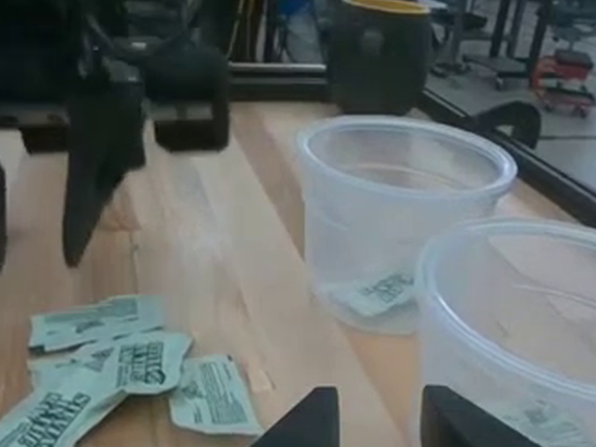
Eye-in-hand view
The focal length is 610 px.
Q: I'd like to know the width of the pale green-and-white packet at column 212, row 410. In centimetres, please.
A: About 3.3 centimetres.
